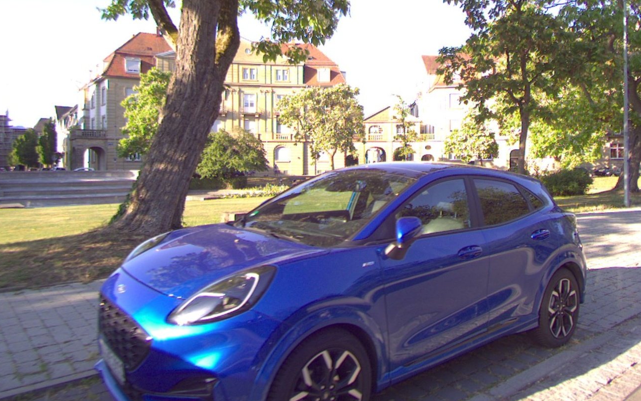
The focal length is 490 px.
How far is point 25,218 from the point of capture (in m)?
21.5

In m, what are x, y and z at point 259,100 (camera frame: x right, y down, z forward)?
(-9.78, -15.36, 77.96)

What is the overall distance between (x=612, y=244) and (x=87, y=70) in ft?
280

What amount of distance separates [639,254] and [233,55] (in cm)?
799

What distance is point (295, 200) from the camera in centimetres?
382

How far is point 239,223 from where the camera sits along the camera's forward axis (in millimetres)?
3832

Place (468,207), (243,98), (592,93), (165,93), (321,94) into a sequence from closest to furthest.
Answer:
(468,207) < (165,93) < (592,93) < (321,94) < (243,98)

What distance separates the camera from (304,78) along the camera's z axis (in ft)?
259

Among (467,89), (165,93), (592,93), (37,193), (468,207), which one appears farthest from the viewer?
(37,193)

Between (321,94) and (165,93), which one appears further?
(321,94)

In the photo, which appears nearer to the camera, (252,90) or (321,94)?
(321,94)

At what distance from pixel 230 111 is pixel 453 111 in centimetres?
3522

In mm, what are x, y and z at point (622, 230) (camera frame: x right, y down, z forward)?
(6605, 620, 10620)

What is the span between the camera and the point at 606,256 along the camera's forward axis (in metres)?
7.90

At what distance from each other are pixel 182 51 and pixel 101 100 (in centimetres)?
7344

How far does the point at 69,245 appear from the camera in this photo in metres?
7.13

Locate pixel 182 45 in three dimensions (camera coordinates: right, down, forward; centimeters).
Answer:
(-226, -243, 797)

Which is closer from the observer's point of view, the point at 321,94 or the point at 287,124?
the point at 321,94

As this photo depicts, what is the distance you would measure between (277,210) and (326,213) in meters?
0.71

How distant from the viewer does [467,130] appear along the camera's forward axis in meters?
58.6

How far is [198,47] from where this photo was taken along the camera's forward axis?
7.98m

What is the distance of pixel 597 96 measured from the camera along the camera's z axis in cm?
2539

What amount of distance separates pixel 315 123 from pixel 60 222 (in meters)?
41.7
